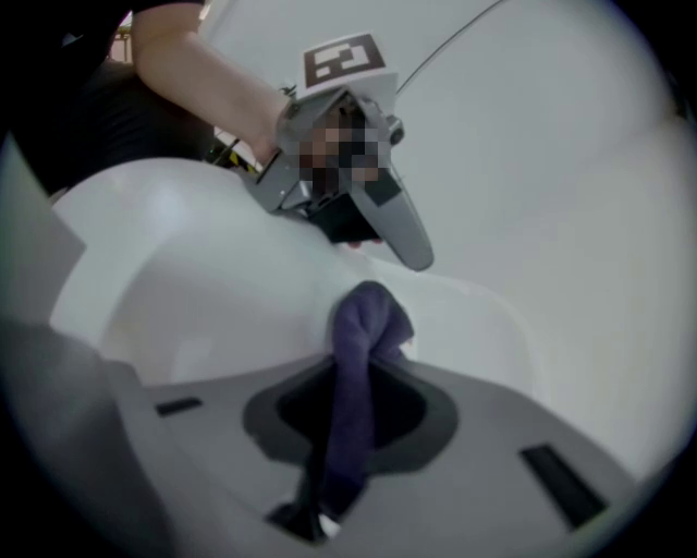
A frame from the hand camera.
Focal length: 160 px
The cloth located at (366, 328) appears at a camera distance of 4 inches.
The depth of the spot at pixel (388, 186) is 3 inches.
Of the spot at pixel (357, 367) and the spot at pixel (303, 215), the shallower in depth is the spot at pixel (357, 367).
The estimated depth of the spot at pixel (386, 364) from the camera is 3 inches.
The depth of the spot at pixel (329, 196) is 6 inches.
